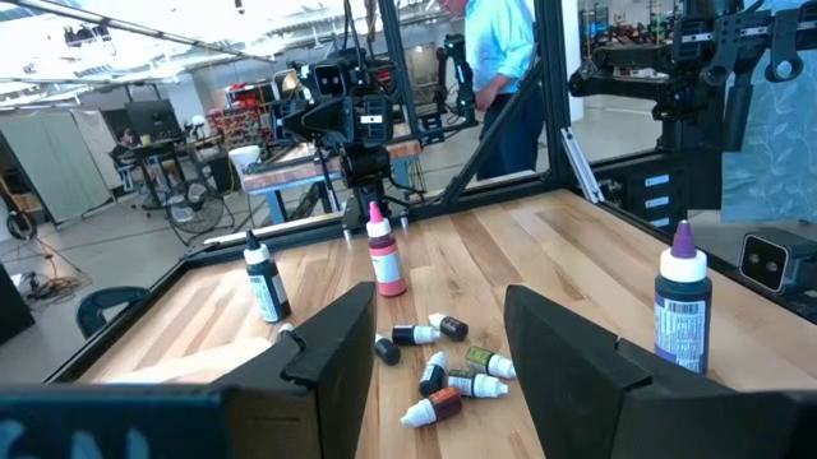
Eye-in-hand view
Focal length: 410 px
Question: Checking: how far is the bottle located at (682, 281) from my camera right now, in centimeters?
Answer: 28.0cm

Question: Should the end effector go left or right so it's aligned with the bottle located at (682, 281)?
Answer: right

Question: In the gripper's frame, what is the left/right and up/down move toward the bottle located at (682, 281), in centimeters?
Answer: right 17.4cm / down 7.1cm

